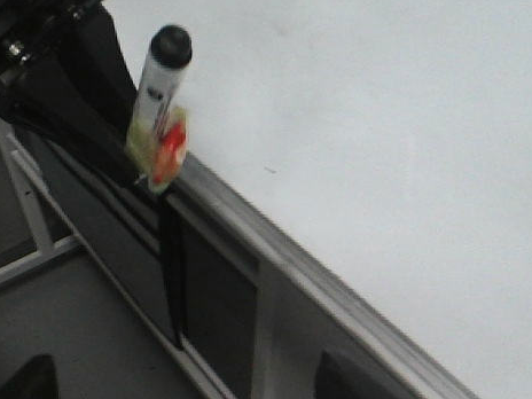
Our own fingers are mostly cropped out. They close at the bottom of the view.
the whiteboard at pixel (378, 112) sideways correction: Right by 10.4 cm.
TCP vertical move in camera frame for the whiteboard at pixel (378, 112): Up.
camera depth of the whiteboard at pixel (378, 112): 30.9 cm.
